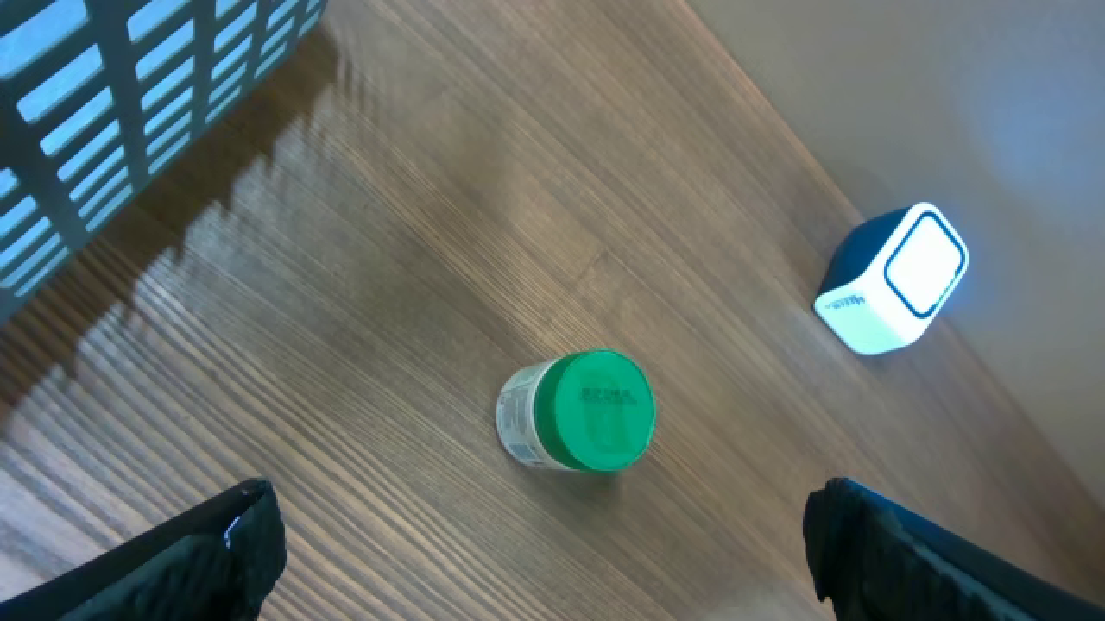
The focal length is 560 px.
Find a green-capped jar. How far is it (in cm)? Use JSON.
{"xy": [577, 404], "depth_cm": 29.7}
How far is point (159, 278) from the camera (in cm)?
29.1
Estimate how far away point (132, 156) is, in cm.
22.3
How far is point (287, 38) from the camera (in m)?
0.29
